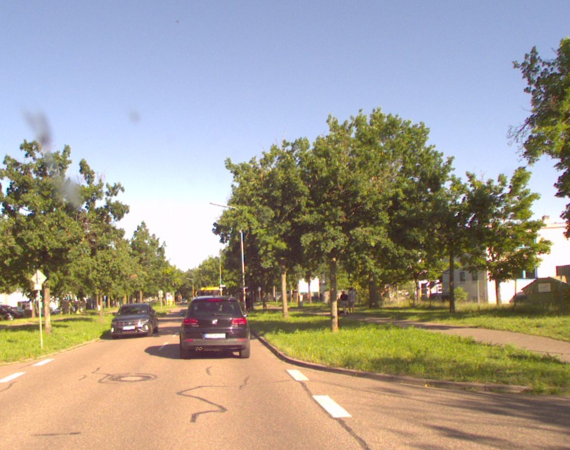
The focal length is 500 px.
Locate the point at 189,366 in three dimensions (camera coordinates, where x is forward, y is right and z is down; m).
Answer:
(11.02, -2.23, 3.21)

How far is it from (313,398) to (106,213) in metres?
19.9

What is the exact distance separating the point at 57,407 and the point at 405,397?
5230mm

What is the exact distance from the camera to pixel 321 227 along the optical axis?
62.6 ft

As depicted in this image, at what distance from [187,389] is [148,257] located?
5151 centimetres

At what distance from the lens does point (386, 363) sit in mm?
10487

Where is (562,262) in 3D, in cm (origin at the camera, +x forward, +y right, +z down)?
(4684, 2310, 353)

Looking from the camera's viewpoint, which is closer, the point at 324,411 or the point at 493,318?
the point at 324,411

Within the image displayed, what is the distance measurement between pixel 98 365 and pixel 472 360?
852cm

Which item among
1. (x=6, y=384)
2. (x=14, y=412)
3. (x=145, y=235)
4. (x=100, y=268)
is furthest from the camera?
(x=145, y=235)

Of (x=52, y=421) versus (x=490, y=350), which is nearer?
(x=52, y=421)

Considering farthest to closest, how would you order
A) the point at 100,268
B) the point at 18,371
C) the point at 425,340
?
the point at 100,268 > the point at 425,340 > the point at 18,371

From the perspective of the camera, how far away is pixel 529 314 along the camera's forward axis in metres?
22.4

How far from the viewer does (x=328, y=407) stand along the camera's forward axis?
22.4ft

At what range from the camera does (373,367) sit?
10125mm

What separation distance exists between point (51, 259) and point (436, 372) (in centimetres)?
2012

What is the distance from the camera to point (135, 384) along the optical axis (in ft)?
28.0

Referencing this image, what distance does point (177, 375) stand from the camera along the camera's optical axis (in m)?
9.63

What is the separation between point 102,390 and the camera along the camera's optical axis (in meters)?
8.03

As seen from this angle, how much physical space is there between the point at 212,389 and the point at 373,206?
9.96m

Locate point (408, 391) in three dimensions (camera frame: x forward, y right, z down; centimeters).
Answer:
(826, 196, 270)

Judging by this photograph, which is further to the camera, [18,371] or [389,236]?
[389,236]

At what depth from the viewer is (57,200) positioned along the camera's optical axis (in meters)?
22.8
